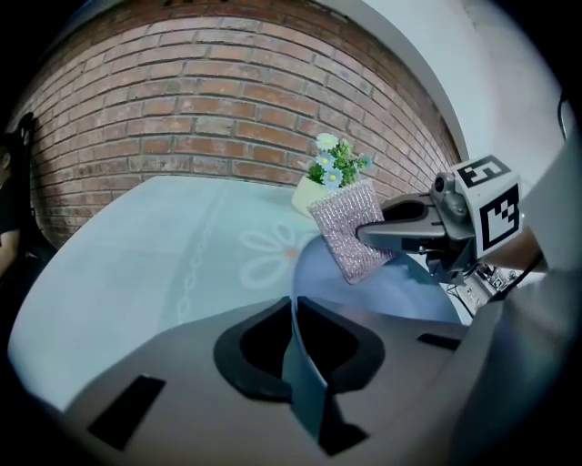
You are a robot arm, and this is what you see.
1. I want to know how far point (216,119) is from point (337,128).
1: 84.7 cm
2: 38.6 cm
2
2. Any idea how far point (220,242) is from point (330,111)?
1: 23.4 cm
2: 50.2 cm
2
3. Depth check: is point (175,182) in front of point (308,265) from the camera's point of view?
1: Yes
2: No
2
